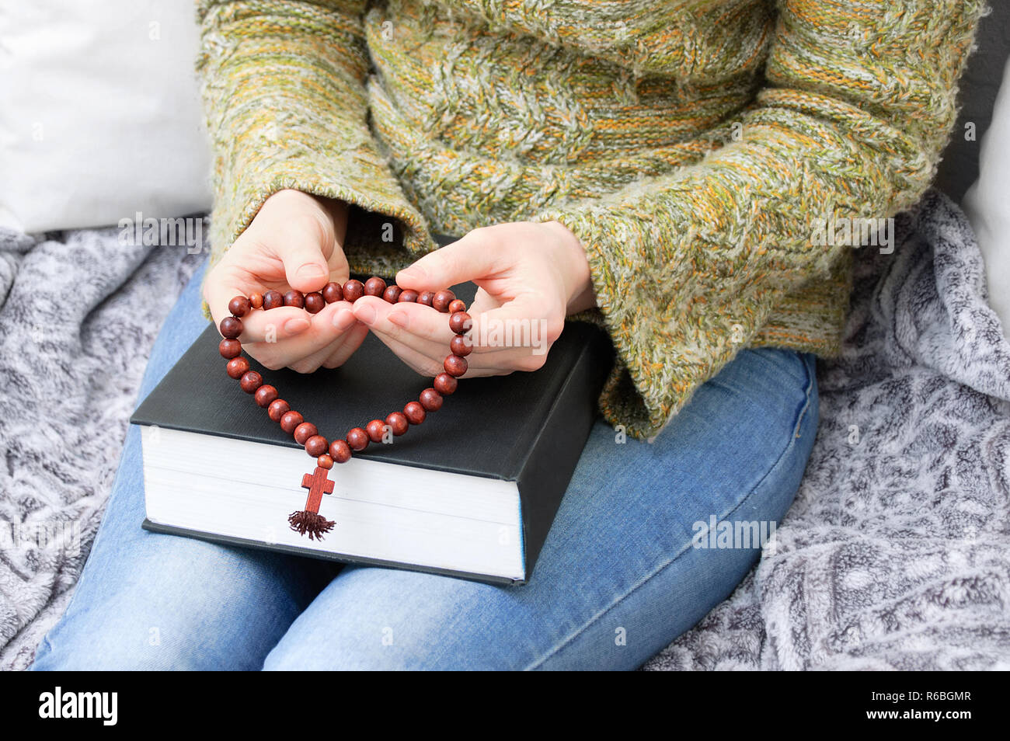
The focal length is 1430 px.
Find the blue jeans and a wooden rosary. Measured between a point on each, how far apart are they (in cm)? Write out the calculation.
Blue jeans: pixel (445, 620), depth ≈ 70.0 cm
Wooden rosary: pixel (356, 434), depth ≈ 68.1 cm
Gap across the image ≈ 10.1 cm
Depth gap = 70.0 - 68.1 = 1.9 cm
Straight-line distance = √(gap across the image² + depth gap²) = √(10.1² + 1.9²) = 10.3 cm
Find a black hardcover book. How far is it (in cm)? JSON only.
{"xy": [381, 490], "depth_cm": 69.9}
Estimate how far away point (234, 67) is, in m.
0.896
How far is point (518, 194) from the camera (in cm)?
84.1
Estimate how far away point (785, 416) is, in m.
0.852
